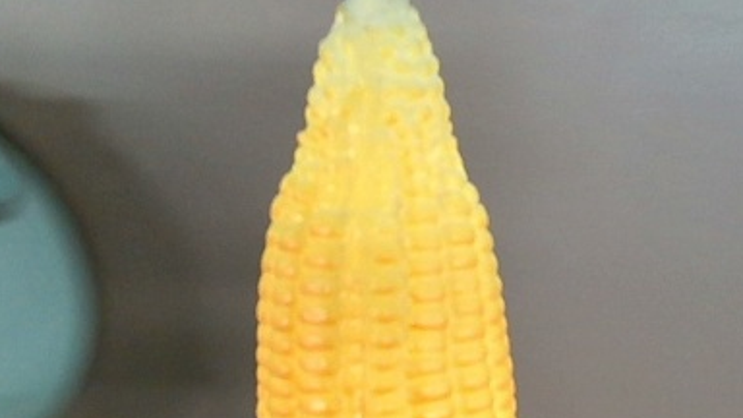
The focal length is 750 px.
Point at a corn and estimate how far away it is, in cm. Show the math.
Position in the image: (386, 357)
Endpoints: (257, 375), (511, 365)
Apparent span = √((511 - 257)² + (375 - 365)²) = 254 px
Physical span ≈ 4.2 cm
Depth = focal length · physical span / apparent span = 750 · 4.2 / 254 = 12.4 cm
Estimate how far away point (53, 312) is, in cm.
42.9
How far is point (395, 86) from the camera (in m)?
0.12
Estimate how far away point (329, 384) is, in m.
0.11
